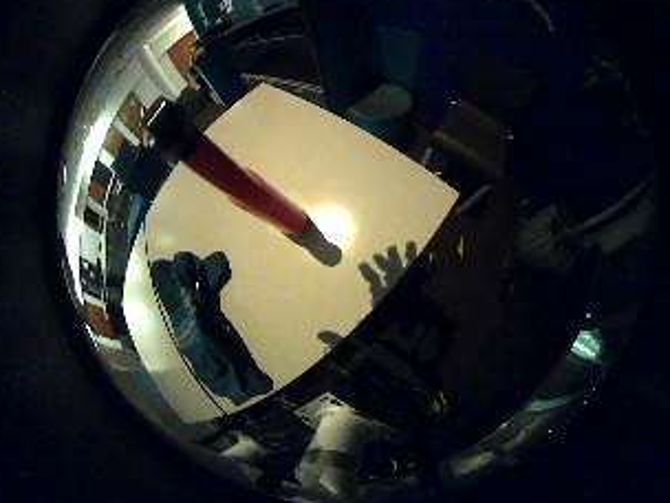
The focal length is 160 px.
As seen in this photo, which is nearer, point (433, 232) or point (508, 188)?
point (433, 232)

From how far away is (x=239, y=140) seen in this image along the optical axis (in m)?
0.39

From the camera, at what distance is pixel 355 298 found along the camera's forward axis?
27.5cm

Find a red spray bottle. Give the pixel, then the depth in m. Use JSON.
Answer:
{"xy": [245, 188], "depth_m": 0.146}

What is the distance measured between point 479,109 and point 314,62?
42.37 inches

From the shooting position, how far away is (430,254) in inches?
40.18

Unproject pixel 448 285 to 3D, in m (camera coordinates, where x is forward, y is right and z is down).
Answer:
(0.973, 0.736, 0.268)

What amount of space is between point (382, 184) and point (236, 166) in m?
0.24

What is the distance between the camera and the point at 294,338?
290 mm

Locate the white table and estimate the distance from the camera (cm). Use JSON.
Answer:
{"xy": [349, 162], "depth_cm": 30.3}

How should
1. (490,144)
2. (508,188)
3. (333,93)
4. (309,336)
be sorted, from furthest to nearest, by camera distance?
(508,188)
(333,93)
(490,144)
(309,336)

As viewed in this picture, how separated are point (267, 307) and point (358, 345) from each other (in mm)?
619

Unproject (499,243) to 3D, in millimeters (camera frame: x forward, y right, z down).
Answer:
(897, 1216, 29)

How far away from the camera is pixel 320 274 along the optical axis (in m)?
0.29

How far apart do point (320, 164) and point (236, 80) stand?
2574mm

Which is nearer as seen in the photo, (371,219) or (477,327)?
(371,219)

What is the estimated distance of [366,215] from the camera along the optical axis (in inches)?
11.19

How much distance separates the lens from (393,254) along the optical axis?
26.8cm

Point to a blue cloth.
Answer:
(210, 327)

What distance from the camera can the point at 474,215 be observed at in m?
0.96
